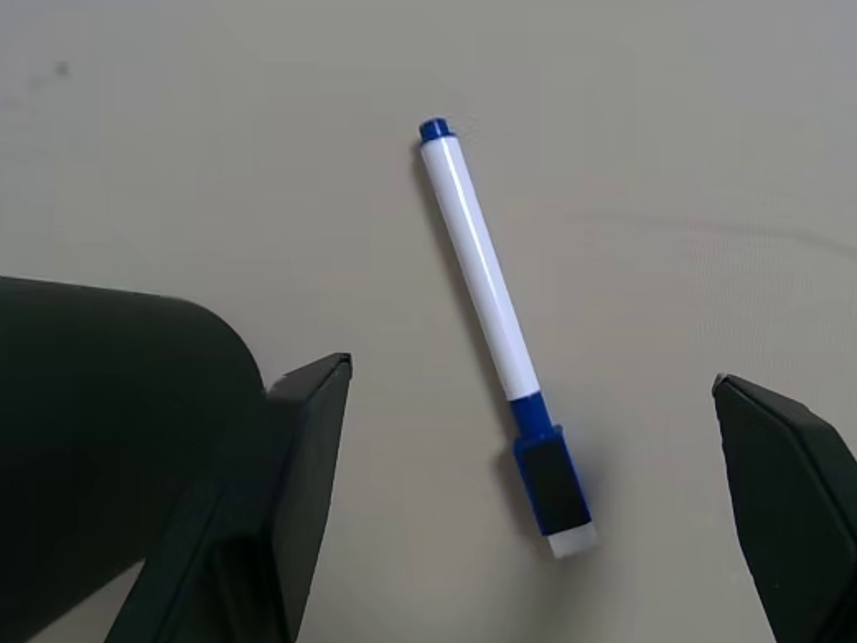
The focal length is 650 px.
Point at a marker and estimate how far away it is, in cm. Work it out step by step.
Pixel: (503, 330)
Endpoints: (426, 120), (575, 552)
Span in pixels = sqrt((575 - 426)**2 + (552 - 120)**2) = 457 px
Real span ~ 12.0 cm
Distance = focal length * real span / span in pixels = 650 * 12.0 / 457 = 17.1 cm
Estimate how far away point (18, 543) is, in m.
0.094
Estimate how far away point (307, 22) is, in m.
0.176
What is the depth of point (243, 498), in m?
0.083
